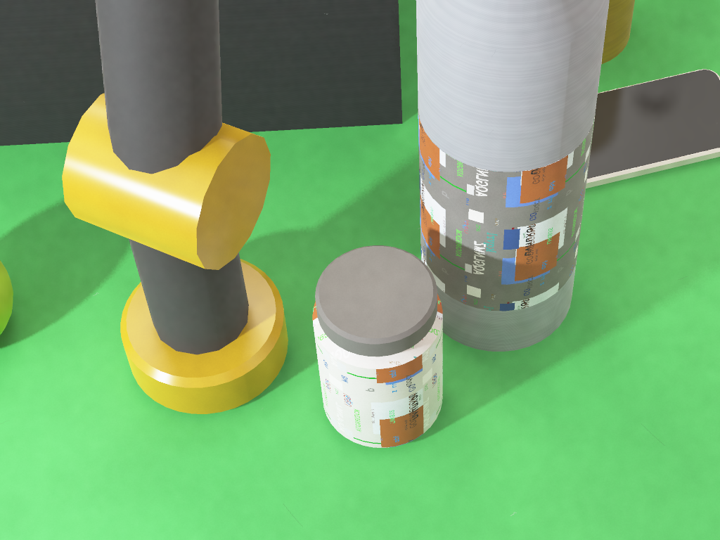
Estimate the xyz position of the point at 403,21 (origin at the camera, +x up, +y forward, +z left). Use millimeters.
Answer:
(171, 960, -30)

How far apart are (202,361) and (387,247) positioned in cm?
12.5

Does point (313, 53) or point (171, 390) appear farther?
point (313, 53)

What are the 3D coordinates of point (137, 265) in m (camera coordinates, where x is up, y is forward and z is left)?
(0.002, 0.722, 0.115)

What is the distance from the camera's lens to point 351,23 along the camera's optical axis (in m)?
0.831

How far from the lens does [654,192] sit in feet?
2.812

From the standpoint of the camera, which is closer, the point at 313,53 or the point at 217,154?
the point at 217,154

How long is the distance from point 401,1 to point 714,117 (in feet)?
0.769

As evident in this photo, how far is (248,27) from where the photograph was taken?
2.727 ft

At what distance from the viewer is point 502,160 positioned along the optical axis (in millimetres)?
662

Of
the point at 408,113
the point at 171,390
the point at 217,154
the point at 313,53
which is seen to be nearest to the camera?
the point at 217,154

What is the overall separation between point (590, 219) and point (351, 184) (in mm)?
149

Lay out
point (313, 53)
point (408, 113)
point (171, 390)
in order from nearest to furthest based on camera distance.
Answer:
point (171, 390) → point (313, 53) → point (408, 113)

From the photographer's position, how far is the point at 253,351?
757 millimetres

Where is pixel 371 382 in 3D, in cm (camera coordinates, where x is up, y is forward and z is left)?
(-5.6, 69.9, -0.6)

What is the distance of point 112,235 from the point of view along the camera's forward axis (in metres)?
0.856

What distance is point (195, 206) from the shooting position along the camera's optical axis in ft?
2.099

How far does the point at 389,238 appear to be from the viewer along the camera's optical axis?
33.28 inches

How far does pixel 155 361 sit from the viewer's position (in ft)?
2.482

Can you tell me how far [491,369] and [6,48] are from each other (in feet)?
1.142

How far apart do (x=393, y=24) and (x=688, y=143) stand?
200 mm

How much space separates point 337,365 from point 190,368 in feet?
0.319
